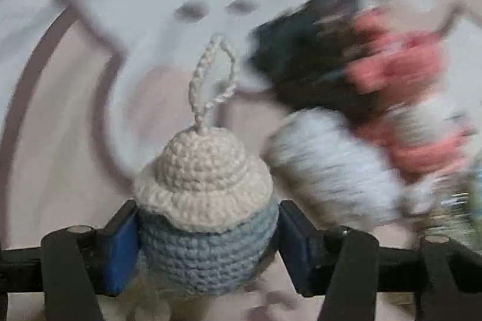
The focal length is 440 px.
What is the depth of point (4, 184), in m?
0.213
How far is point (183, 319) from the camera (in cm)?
20.5
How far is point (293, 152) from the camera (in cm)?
24.5
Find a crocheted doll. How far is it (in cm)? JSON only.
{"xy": [206, 200], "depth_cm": 12.2}
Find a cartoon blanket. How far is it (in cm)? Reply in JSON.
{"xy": [6, 91], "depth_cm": 24.4}
